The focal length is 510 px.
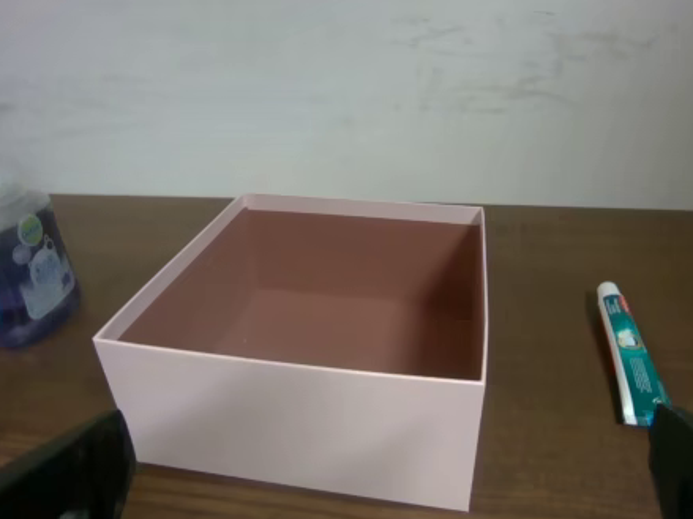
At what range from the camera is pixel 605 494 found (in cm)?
27.1

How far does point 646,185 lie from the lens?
1.895ft

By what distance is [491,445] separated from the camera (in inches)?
11.97

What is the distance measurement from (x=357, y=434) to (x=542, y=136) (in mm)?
447

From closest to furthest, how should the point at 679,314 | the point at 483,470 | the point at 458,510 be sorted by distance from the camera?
the point at 458,510 < the point at 483,470 < the point at 679,314

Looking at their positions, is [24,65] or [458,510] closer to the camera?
[458,510]

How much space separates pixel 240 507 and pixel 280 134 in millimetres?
437

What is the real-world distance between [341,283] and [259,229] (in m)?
0.082

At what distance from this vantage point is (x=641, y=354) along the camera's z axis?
34.2 centimetres

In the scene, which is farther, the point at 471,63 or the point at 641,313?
the point at 471,63

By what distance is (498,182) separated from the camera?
0.603m

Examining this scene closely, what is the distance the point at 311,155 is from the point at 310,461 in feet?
1.388

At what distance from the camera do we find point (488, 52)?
0.529 metres

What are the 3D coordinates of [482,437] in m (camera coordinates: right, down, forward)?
(0.083, 0.109, 0.309)

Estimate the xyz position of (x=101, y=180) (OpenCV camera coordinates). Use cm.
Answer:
(-31.7, -10.3, 68.2)

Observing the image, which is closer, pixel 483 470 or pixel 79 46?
pixel 483 470

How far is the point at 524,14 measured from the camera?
1.657 ft

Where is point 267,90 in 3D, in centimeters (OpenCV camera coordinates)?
(-8.9, -19.3, 58.8)

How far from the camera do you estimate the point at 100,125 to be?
2.104ft

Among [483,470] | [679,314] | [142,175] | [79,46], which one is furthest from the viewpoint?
[142,175]

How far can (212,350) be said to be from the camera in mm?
390

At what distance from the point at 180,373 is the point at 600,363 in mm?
285

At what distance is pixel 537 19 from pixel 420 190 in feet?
0.737
